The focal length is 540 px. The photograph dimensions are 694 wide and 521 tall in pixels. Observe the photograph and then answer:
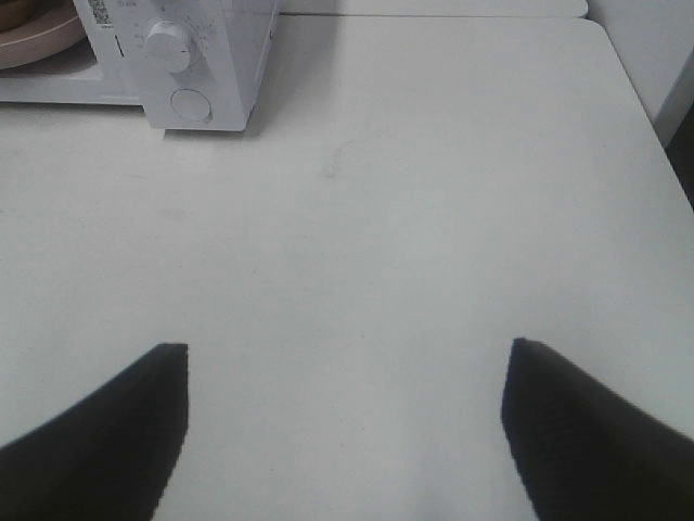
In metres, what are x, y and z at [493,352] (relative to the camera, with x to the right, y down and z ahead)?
(0.104, 0.080, 0.386)

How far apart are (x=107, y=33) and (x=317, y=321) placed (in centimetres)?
29.1

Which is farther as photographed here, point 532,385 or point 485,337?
point 485,337

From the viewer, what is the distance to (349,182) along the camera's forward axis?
0.497m

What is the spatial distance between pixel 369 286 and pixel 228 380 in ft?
0.413

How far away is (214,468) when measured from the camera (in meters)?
0.339

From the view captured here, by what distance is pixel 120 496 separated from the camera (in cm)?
8.7

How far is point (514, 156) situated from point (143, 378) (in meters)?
0.474

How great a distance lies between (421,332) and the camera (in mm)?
396

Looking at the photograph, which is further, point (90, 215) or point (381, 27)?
point (381, 27)

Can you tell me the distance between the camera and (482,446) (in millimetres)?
344

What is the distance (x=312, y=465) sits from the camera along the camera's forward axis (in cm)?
33.9

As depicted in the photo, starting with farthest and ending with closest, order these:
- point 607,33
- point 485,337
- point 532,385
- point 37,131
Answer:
point 607,33, point 37,131, point 485,337, point 532,385

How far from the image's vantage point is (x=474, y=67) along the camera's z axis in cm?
61.0

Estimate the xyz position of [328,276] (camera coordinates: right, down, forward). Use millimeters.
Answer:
(-15, 29, 429)

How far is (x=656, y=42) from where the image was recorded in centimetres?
55.3

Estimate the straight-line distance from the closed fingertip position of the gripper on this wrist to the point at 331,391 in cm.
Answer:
25.9

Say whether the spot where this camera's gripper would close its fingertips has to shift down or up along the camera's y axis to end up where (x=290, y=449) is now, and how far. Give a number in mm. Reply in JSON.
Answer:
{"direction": "down", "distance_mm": 102}

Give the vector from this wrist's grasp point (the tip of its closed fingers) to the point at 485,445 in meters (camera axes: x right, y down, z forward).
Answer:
(0.087, 0.099, 0.224)

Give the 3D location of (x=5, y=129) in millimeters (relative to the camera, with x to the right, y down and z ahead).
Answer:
(-343, -110, 549)

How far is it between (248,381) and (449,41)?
46.6 centimetres

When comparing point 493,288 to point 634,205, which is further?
point 634,205

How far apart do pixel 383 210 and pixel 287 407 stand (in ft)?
0.628

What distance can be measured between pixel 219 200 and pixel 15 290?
172mm

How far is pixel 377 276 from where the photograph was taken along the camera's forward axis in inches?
16.86

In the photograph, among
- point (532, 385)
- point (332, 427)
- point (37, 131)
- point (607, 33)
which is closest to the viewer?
point (532, 385)

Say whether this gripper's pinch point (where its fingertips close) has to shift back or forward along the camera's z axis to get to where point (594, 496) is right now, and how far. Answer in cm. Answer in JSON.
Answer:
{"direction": "back", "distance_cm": 3.6}
